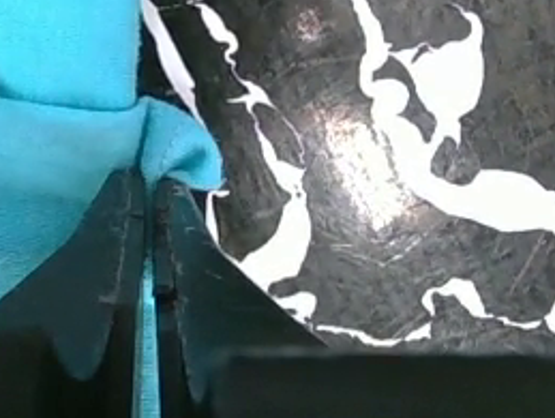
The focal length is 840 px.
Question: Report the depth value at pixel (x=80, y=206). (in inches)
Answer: Relative to the camera, pixel (x=80, y=206) sits at a depth of 5.2 inches.

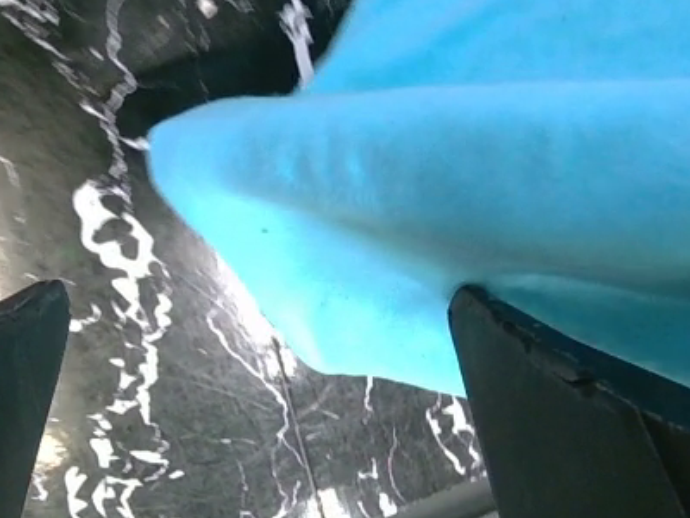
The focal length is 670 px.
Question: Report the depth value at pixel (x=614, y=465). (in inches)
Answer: Relative to the camera, pixel (x=614, y=465) sits at a depth of 3.6 inches.

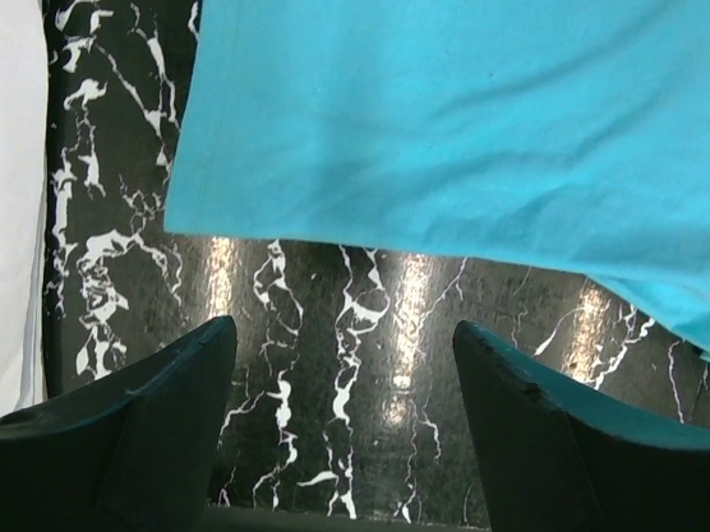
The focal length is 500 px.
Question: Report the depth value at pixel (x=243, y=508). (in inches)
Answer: Relative to the camera, pixel (x=243, y=508) sits at a depth of 11.7 inches.

